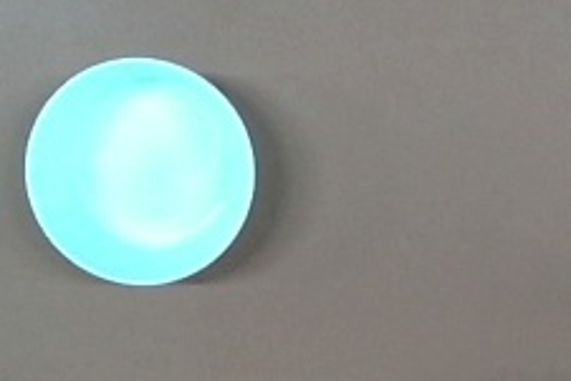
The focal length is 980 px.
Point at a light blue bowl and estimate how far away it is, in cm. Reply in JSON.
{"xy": [142, 172], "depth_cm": 54.4}
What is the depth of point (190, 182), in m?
0.55
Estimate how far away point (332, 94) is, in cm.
55.1
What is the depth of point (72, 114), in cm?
52.4
